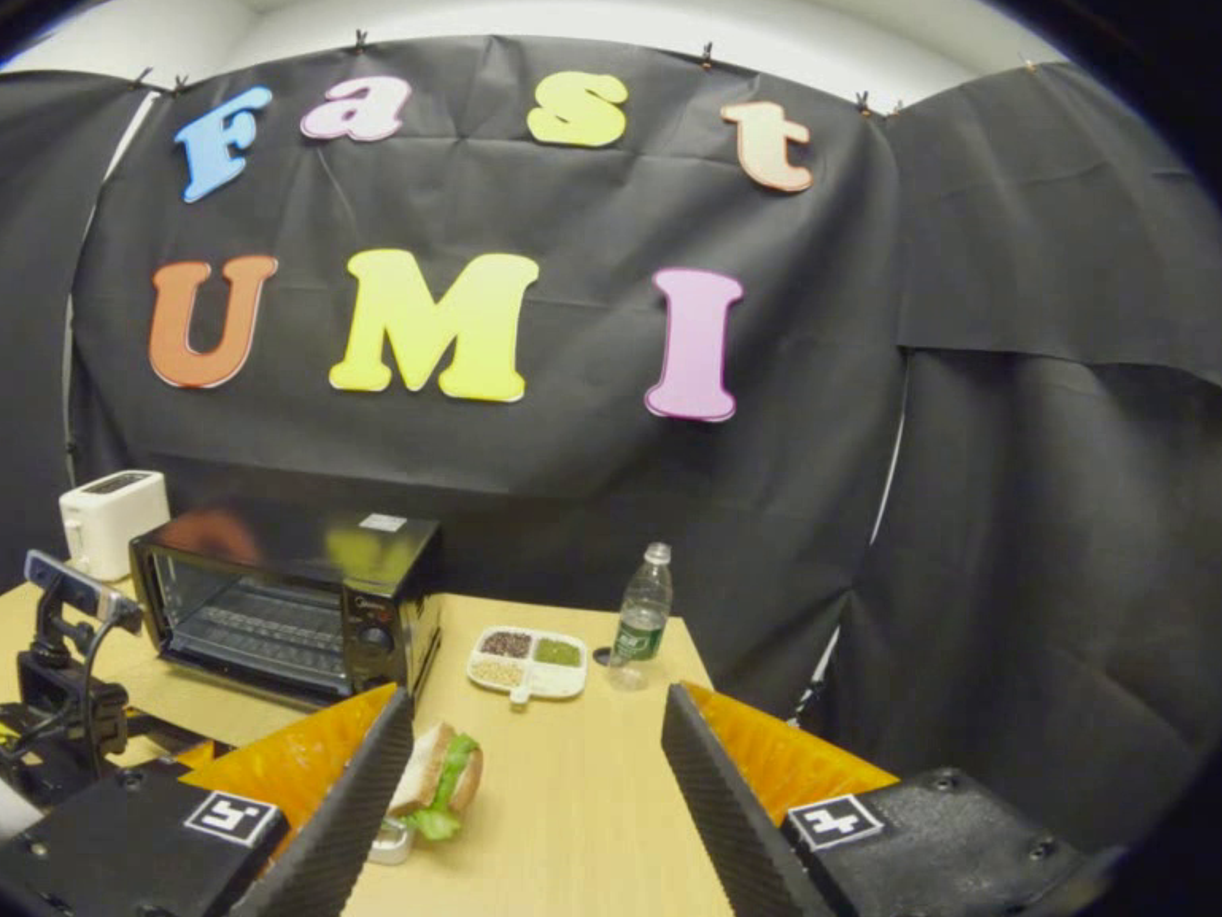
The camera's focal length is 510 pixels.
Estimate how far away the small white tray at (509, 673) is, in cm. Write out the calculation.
True size ≈ 15.8 cm
Edge pixels: (469, 658), (586, 677)
Size in the image = √((586 - 469)² + (677 - 658)²) = 119 px
Distance = focal length · true size / size in the image = 510 · 15.8 / 119 = 67.7 cm
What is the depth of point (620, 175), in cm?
74.7
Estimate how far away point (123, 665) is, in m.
0.471
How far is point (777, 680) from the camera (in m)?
0.945
